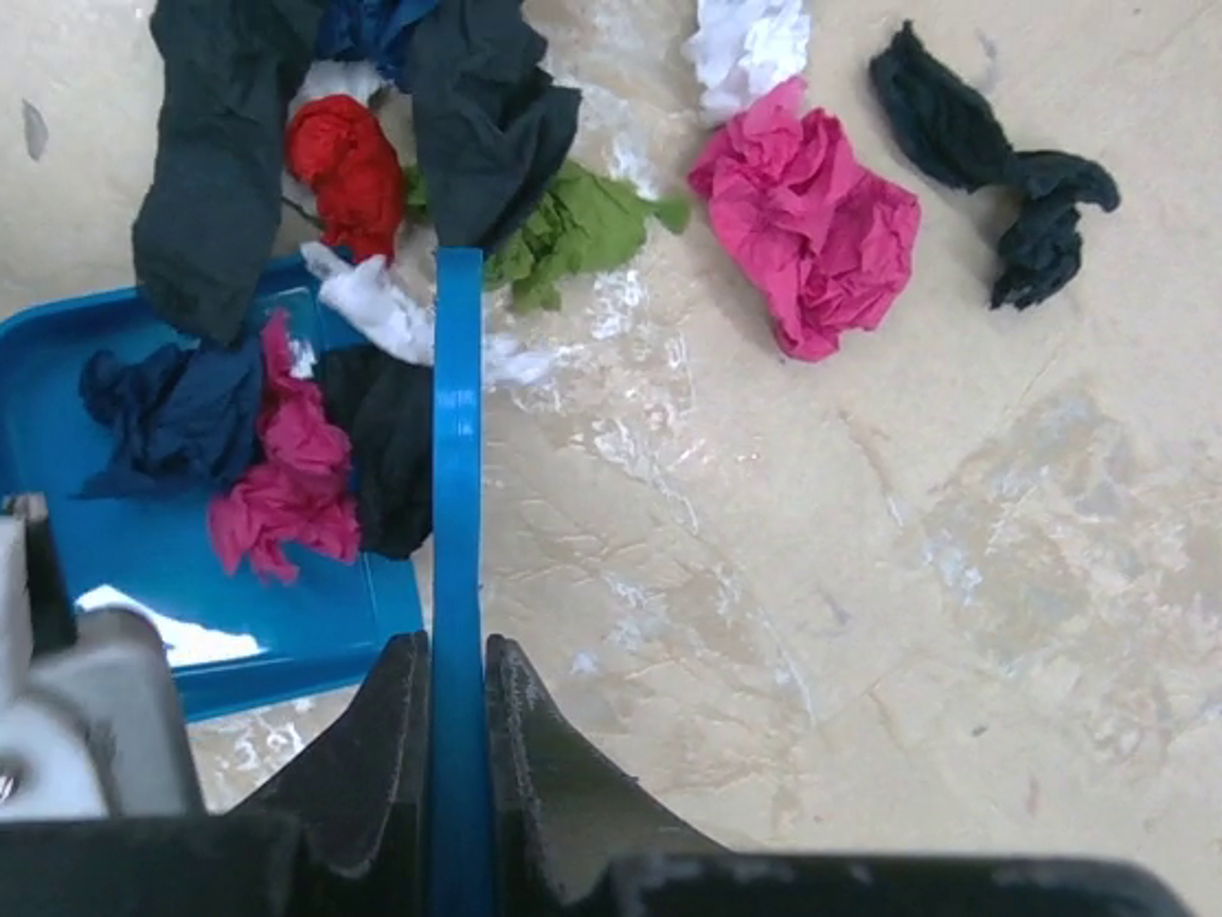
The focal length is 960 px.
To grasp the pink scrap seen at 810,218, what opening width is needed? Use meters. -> approximately 0.043 m
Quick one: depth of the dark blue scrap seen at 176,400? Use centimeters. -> approximately 25.3 cm
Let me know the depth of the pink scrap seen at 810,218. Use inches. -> approximately 10.1 in
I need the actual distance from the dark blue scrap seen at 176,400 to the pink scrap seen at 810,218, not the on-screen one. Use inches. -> approximately 7.0 in
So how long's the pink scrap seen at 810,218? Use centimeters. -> approximately 6.9 cm
